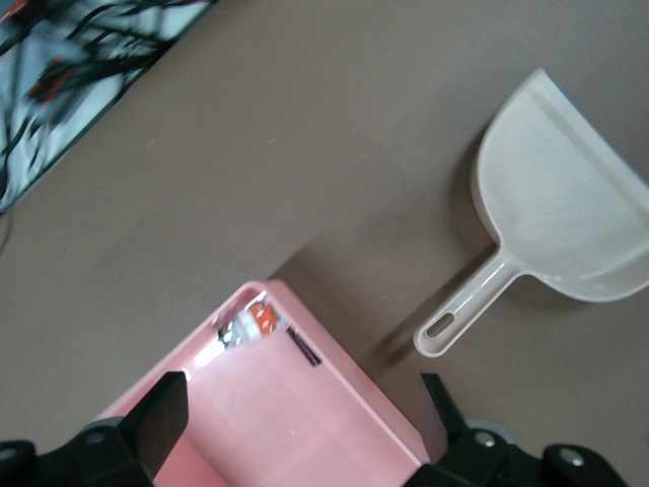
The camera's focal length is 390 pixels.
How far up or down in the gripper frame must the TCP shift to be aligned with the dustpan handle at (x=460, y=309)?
0.030 m down

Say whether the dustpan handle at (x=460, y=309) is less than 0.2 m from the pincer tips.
nope

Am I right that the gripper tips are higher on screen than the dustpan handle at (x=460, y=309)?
nope

